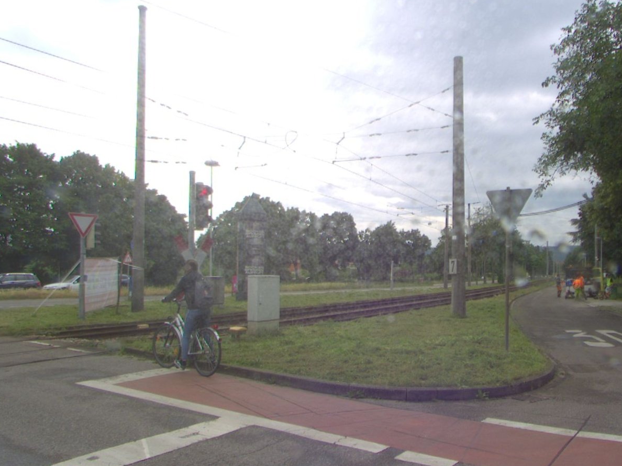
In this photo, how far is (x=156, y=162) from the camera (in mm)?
19998

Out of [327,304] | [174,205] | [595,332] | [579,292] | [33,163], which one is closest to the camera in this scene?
[595,332]

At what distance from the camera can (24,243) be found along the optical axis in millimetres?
55023

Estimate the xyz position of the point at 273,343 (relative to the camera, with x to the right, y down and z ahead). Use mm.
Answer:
(-693, 2049, 9922)

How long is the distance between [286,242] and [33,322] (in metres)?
59.2

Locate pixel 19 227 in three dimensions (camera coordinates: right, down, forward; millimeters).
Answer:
(-26214, -310, 50548)

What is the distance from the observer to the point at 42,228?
51.6m

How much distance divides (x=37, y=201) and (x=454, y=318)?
46.5 m

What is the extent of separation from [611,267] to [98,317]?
55.5 meters

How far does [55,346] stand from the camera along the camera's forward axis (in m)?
11.4

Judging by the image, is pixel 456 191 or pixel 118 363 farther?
pixel 456 191

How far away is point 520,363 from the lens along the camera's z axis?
7.98 meters

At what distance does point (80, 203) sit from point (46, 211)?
2.99 m

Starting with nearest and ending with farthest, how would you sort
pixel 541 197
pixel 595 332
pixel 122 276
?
pixel 595 332 → pixel 122 276 → pixel 541 197

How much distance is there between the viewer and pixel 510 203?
897 cm

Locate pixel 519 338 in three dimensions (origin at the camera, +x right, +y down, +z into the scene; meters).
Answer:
(4.71, 2.30, 11.05)

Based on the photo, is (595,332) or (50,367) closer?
(50,367)

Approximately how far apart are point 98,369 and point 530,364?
273 inches

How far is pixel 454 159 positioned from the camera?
17.8 metres

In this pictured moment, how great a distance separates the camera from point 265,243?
26851 mm

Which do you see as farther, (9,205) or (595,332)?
(9,205)

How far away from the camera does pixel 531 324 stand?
16.8 metres

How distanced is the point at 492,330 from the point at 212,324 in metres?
7.35
